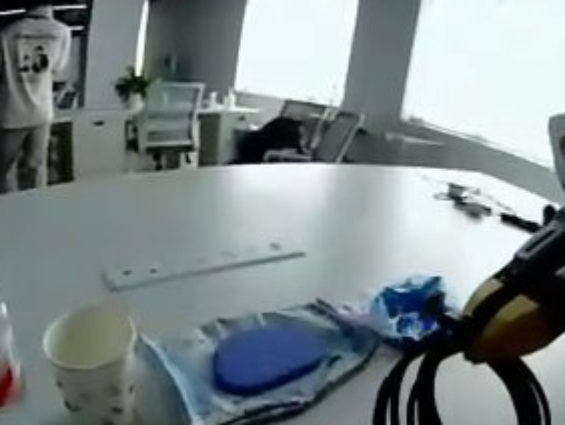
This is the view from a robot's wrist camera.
> The spot at [337, 49]: less than 2 meters from camera?
no
> Range to the spot at [179, 3]? Tell me briefly.
5.69 meters.
> Find the depth of the spot at [115, 77]. Tell me briefly.
The camera is 5.36 meters from the spot at [115, 77].
